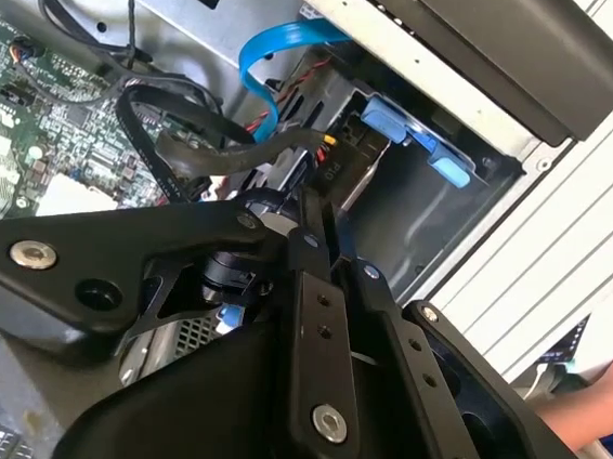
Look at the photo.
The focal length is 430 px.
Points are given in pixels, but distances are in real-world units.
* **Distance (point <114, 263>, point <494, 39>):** 5 inches
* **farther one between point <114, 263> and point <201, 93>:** point <201, 93>
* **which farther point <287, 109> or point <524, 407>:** point <287, 109>
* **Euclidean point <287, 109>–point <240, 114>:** 4 inches
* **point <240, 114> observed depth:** 12 inches
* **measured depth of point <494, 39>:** 5 inches
